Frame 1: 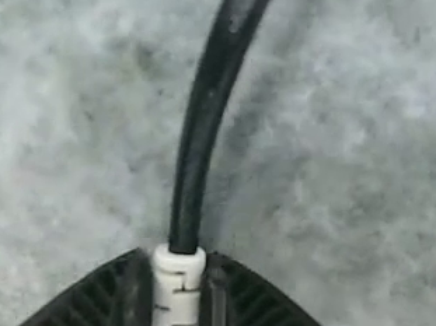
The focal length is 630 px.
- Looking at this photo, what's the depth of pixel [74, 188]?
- 12.1 centimetres
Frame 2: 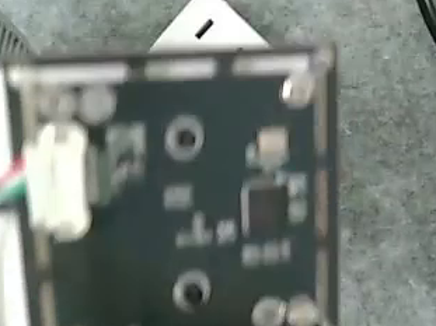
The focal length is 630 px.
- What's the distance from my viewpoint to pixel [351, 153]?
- 23.3 centimetres
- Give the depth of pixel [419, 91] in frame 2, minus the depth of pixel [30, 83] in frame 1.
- 12.1 centimetres
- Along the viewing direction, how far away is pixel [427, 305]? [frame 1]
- 13.1 centimetres
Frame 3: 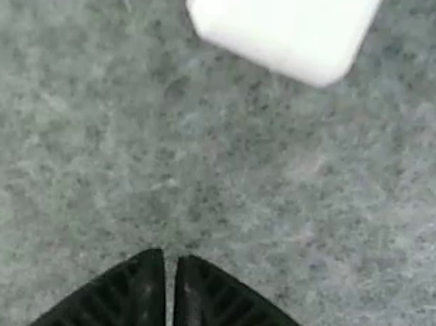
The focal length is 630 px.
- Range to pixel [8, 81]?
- 10.9 centimetres
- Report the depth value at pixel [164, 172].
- 11.7 centimetres
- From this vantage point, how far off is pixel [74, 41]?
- 10.7 centimetres
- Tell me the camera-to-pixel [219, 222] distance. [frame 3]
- 12.2 centimetres
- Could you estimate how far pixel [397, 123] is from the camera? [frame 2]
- 23.3 centimetres
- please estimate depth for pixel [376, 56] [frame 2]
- 23.4 centimetres
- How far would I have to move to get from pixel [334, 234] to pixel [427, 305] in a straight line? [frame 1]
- 2.6 centimetres
